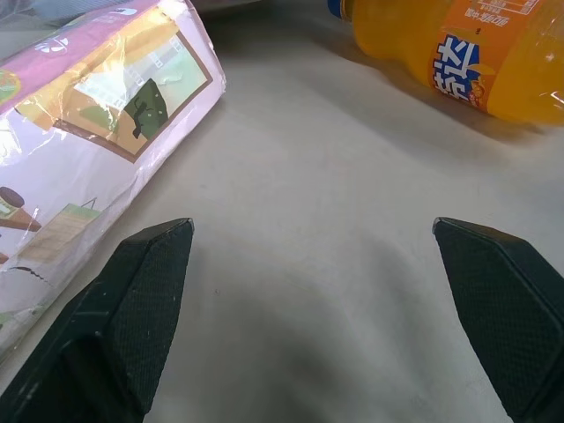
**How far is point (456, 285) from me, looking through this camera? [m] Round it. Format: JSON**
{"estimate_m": 0.09}

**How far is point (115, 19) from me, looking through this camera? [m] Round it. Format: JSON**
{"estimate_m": 0.13}

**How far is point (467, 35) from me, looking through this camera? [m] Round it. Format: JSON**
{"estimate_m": 0.16}

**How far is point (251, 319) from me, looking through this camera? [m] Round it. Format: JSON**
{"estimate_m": 0.11}

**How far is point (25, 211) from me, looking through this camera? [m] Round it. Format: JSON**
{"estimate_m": 0.10}

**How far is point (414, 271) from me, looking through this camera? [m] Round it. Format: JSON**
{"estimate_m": 0.12}

